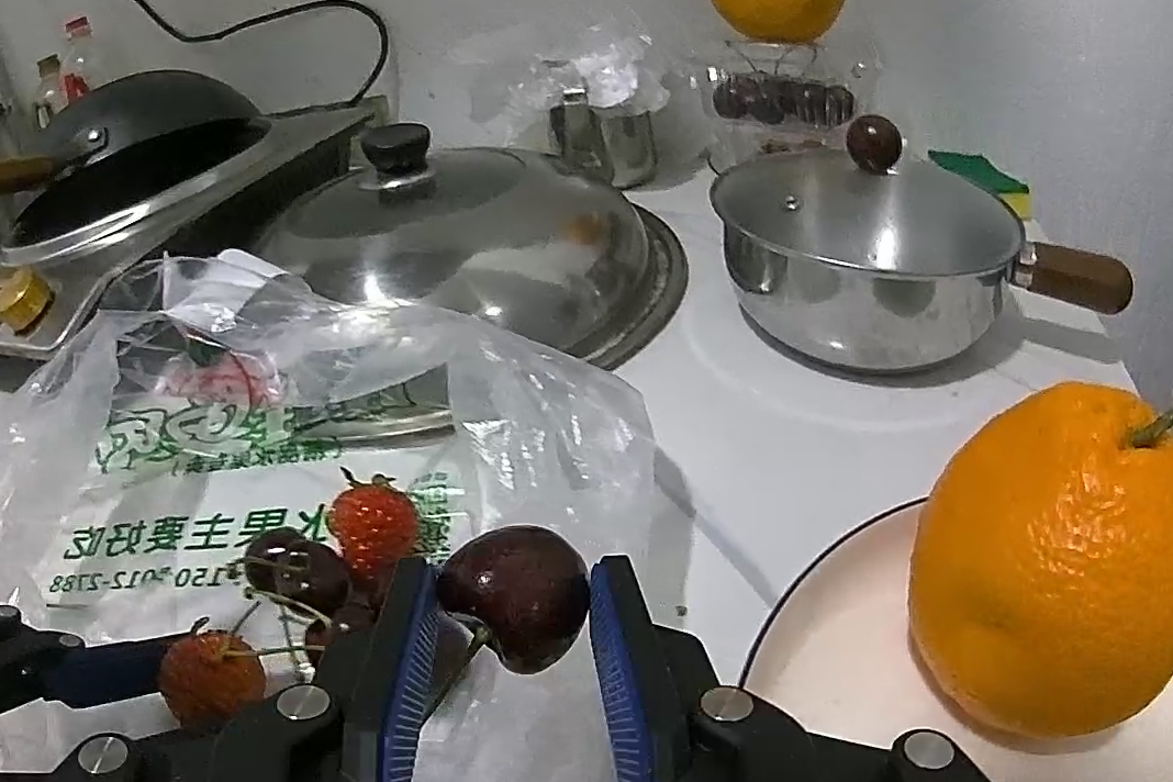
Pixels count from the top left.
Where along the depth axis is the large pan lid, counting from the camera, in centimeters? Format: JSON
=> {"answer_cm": 34.3}
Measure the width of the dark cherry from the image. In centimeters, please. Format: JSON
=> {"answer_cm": 2.7}
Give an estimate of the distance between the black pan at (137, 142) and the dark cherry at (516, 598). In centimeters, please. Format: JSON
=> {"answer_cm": 57.7}
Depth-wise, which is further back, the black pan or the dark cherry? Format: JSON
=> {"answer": "black pan"}
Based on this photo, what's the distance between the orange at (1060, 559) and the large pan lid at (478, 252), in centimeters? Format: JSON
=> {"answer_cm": 29.3}
